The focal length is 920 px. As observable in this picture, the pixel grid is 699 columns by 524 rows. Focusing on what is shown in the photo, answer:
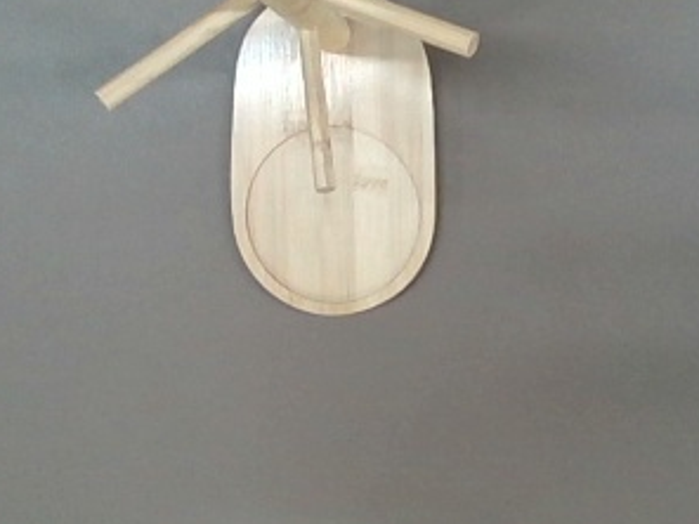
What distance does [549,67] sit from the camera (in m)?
0.60

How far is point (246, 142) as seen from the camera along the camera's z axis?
614 millimetres

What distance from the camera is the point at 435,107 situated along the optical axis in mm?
611

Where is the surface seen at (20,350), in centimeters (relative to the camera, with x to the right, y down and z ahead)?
(-23.2, 6.3, 65.7)

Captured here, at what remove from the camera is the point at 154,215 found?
63.6 cm

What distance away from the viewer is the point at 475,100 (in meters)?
0.61

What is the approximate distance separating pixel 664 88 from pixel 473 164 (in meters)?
0.14

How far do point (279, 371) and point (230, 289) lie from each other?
0.221ft

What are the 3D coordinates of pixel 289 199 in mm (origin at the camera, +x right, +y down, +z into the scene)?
(-40, -42, 617)

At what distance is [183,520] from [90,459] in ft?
0.26

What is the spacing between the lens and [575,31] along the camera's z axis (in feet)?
1.96

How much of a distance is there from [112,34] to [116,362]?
22.6cm

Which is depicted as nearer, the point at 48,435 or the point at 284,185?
the point at 284,185

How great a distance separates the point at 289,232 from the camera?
2.035ft

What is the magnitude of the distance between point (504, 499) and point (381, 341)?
0.14 m

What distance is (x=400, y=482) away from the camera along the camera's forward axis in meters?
0.65

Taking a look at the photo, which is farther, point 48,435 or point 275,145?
point 48,435

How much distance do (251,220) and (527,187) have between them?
18.8cm

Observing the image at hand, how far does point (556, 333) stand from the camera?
626 millimetres

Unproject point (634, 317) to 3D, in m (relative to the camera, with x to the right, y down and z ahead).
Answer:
(0.196, 0.038, 0.620)
